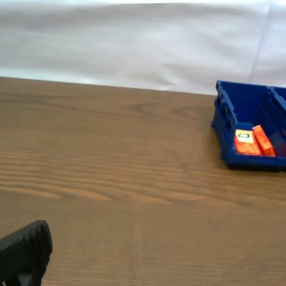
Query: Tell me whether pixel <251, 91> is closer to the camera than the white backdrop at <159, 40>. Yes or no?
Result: Yes.
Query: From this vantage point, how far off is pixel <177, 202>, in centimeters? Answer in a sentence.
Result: From where the picture was taken, pixel <177, 202> is about 32.6 cm away.
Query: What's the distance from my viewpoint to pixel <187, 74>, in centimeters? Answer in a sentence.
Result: Seen from the camera, pixel <187, 74> lies at a depth of 60.1 cm.
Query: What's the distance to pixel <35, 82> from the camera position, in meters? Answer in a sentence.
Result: The camera is separated from pixel <35, 82> by 0.614 m.
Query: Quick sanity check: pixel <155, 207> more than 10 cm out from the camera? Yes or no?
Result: Yes.
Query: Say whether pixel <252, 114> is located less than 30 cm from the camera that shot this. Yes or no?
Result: No.
